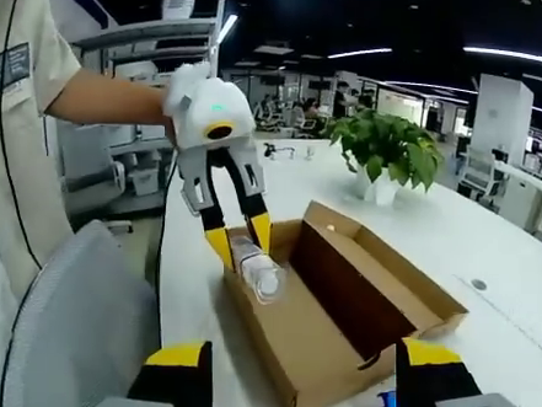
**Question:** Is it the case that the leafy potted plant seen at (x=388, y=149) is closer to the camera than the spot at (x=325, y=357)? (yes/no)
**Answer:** No

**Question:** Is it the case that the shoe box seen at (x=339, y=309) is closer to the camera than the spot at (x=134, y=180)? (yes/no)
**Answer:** Yes

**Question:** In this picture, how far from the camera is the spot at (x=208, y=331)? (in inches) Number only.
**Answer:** 13.0

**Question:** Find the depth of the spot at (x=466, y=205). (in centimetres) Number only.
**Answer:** 82.3

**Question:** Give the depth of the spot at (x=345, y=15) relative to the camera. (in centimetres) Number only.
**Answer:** 351.6

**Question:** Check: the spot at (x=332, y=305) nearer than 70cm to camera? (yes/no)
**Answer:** Yes

